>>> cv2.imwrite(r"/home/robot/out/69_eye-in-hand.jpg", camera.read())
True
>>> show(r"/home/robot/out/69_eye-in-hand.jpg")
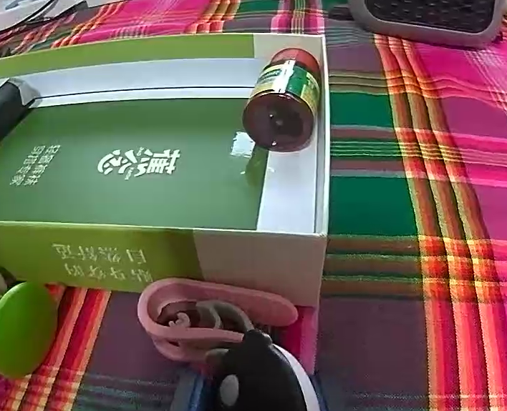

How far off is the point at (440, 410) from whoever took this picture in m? Roughly 0.113 m from the viewpoint.
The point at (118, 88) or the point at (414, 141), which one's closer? The point at (414, 141) is the nearer one.
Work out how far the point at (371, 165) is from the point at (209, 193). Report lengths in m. Estimated: 0.074 m.
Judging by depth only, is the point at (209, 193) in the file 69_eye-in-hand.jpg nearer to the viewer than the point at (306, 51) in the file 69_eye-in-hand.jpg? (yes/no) Yes.
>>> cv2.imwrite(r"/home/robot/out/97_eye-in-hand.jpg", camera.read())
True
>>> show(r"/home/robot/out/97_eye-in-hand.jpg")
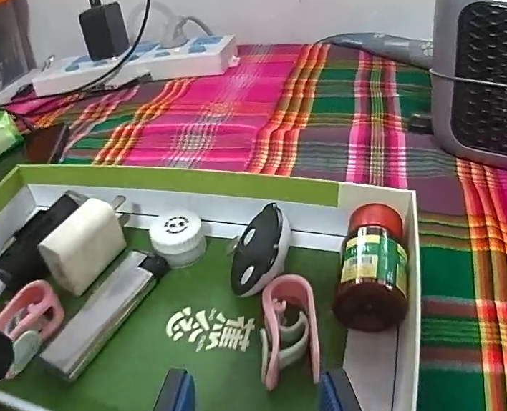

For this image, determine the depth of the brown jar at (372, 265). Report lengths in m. Roughly 0.172 m from the viewpoint.
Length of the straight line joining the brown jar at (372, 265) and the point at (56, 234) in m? Close to 0.149 m.
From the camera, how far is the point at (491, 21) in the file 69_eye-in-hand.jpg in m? Maybe 0.265 m.
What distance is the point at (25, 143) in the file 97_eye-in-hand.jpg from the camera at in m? It's roughly 0.375 m from the lens.
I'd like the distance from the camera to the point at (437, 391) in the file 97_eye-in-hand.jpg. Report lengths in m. Its depth is about 0.156 m.
